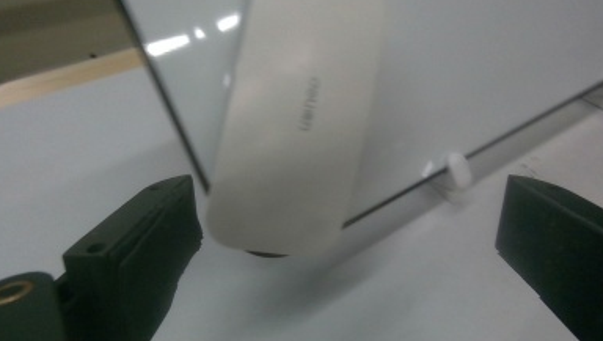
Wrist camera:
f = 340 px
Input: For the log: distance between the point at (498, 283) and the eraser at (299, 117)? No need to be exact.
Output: 14cm
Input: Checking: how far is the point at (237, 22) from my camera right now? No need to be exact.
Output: 16cm
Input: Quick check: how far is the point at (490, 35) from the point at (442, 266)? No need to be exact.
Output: 14cm
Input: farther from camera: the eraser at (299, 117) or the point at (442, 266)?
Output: the point at (442, 266)
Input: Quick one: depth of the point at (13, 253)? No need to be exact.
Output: 22cm
